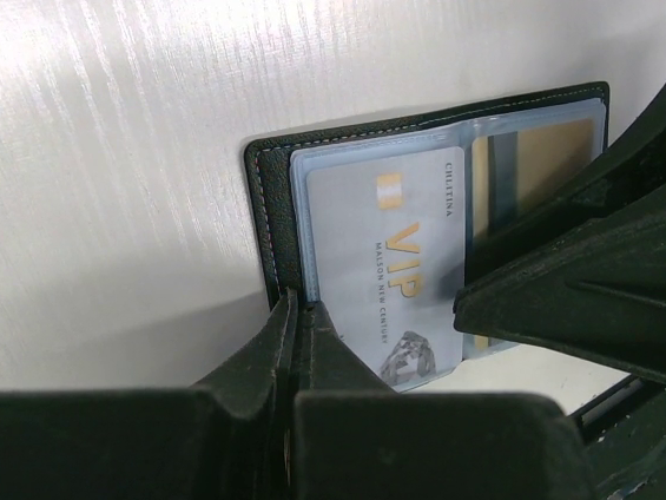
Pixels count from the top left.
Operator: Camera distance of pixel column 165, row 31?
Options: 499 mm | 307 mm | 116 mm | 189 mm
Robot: 116 mm
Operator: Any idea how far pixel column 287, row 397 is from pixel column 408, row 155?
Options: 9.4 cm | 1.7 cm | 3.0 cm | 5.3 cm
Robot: 9.4 cm
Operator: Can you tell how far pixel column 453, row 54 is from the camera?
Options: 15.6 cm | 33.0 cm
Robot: 15.6 cm
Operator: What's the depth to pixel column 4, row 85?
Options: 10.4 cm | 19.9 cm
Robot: 10.4 cm
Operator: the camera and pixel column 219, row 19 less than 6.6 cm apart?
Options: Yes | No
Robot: No
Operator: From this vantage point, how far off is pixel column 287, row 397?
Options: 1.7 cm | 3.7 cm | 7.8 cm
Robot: 7.8 cm
